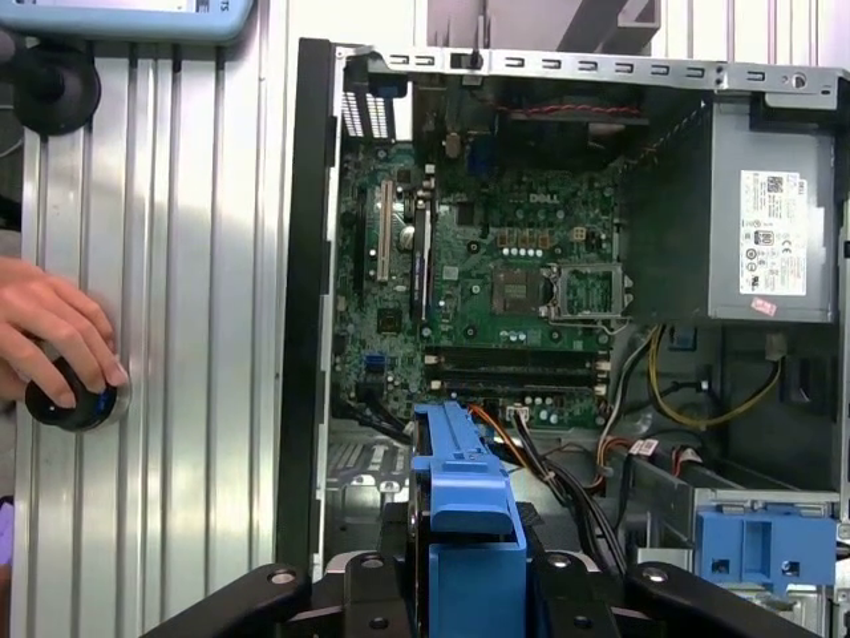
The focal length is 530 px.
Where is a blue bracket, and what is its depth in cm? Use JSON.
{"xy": [774, 548], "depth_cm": 30.9}
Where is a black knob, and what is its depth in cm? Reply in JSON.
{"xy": [93, 411], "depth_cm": 43.9}
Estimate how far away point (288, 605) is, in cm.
10.2
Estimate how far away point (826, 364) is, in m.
0.322
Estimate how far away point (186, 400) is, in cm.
47.6
